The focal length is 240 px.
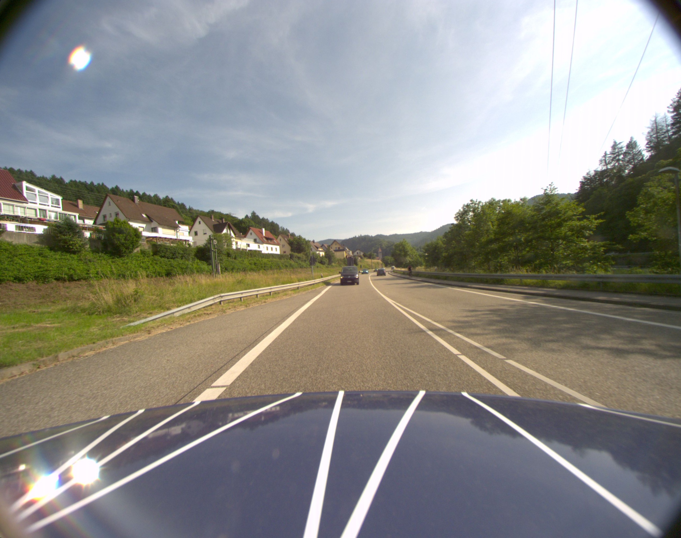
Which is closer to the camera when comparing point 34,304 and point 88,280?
point 34,304

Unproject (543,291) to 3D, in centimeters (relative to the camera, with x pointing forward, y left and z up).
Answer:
(1253, -1055, -101)

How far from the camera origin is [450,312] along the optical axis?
29.6ft

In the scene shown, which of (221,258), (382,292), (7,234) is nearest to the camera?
(382,292)

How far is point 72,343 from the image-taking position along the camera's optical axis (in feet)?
17.5

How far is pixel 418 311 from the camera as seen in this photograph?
926cm

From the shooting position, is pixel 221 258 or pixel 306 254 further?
pixel 306 254

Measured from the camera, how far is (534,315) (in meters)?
8.03

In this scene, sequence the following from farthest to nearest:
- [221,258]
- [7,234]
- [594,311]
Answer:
[221,258] > [7,234] > [594,311]

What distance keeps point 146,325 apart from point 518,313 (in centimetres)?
1203

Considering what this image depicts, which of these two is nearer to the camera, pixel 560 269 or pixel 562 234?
pixel 562 234

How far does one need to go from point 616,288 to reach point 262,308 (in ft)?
50.4

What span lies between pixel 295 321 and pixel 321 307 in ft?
9.88

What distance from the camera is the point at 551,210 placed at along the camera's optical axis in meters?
18.8

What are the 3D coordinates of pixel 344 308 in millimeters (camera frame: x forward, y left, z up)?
(10302, -131, -1559)

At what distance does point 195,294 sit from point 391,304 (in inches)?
378

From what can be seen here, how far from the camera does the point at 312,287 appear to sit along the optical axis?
2031cm

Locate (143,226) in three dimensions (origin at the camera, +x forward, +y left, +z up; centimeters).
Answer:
(4546, 3775, 855)

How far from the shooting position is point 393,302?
11905mm

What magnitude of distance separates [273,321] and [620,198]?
120239 millimetres

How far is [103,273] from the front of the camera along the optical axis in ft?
82.0

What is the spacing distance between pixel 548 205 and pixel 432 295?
1536cm

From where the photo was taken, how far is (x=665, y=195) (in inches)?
679
